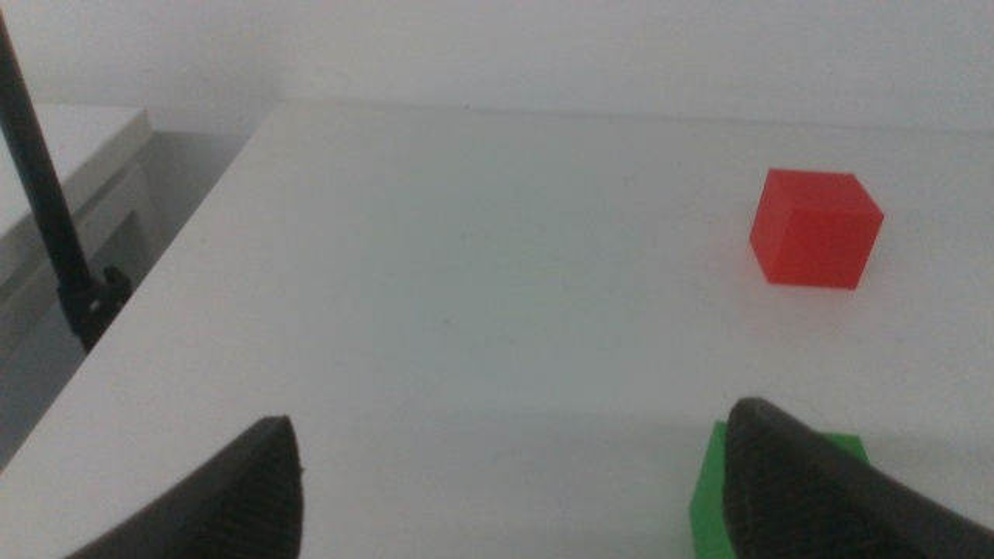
### Does the end effector need a leftward or rightward shift to align with the thin dark pole?
It's left for the thin dark pole.

### how far till the fingertips are even with the red cube
The red cube: 0.281 meters.

### Do we move right or left to line up with the red cube?
Going by the photo, right.

### How far does the camera sit from the thin dark pole?
Maybe 0.428 meters.

